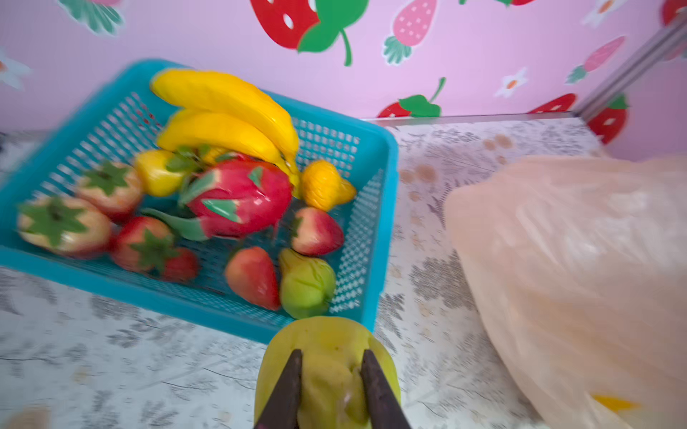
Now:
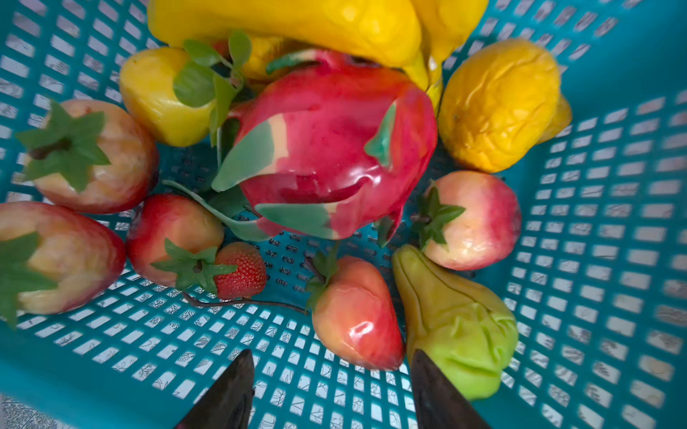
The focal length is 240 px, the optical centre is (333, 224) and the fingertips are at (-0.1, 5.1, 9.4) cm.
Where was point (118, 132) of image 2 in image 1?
[134, 177]
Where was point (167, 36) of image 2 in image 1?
[166, 145]
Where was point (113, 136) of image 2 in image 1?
[131, 177]
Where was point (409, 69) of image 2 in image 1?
[278, 164]
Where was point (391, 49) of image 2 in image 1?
[266, 154]
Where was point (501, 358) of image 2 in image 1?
[321, 280]
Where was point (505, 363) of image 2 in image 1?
[324, 284]
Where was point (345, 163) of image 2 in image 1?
[244, 188]
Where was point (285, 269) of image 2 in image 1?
[211, 269]
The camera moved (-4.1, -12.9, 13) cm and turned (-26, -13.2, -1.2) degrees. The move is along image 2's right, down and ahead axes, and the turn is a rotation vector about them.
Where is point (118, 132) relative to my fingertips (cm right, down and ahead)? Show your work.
Same point in image 1: (134, 177)
Lens distortion: small
With the camera's turn undone = (134, 177) rotated by (26, 13.2, 1.2) degrees = (187, 58)
Shift in y = 58 - 132 = -74 px
Pixels from centre = 58 - 224 = -166 px
Depth = (focal length · move down - pixels from centre · move ahead) / shift = (240 · (-12.9) - (-166) · 13) / (-74) = (-3096 - (-2158)) / (-74) = -938 / (-74) = 12.7 cm
Right of the camera ≈ -11.4 cm
Down from the camera ≈ -4.6 cm
Offset = (right, down, depth) - fingertips = (-11.4, -4.6, 12.7) - (-0.1, 5.1, 9.4) = (-11.3, -9.7, 3.3) cm
Between the fingers? no
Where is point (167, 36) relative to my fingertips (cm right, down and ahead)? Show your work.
Same point in image 1: (166, 145)
Lens distortion: small, but non-square pixels can throw off triangulation
Estimated depth ≈ 13.8 cm
Right of the camera ≈ -9.5 cm
Down from the camera ≈ -10.2 cm
Offset = (right, down, depth) - fingertips = (-9.5, -10.2, 13.8) - (-0.1, 5.1, 9.4) = (-9.4, -15.3, 4.4) cm
Between the fingers? no
